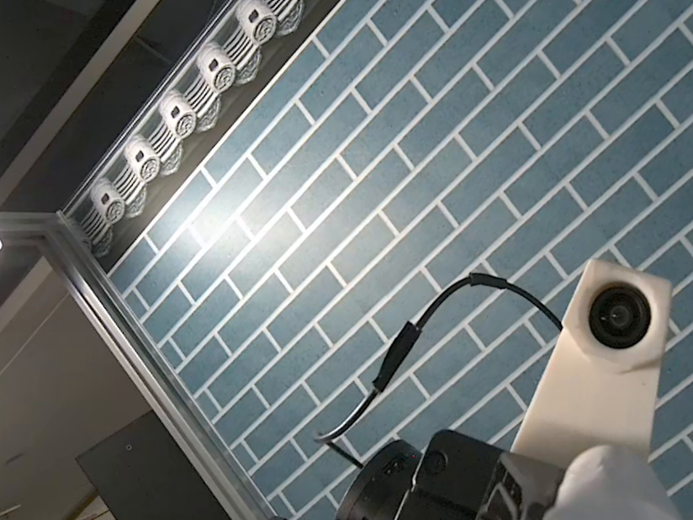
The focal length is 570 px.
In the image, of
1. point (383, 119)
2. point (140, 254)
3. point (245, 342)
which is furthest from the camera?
point (140, 254)

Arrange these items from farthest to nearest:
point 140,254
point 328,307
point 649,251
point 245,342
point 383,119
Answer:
point 140,254 > point 245,342 > point 328,307 > point 383,119 > point 649,251

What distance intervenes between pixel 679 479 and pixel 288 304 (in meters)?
0.51

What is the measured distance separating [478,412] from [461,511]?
0.48 metres

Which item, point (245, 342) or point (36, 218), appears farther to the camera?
point (36, 218)

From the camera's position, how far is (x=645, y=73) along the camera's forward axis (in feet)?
1.80

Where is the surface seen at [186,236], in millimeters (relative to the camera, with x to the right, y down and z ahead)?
(-194, -27, 824)

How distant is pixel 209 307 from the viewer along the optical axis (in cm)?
81.5

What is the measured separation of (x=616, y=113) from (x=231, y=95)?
0.47 meters

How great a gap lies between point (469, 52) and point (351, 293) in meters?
0.30

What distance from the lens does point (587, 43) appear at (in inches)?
22.61

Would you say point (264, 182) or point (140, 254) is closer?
point (264, 182)

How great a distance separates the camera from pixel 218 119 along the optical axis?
0.79 meters

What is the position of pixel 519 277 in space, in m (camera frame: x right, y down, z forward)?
(0.199, 0.019, 0.623)

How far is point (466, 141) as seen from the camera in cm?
64.2

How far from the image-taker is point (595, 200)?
1.900ft

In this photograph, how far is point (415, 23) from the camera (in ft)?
2.17

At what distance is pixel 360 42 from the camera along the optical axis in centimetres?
69.4

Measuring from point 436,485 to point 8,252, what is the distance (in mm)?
786

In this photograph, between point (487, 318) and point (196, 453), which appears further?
point (196, 453)

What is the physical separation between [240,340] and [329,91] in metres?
0.32

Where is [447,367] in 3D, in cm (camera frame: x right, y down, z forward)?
(12.3, 12.0, 66.8)

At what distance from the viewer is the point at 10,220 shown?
2.771 feet
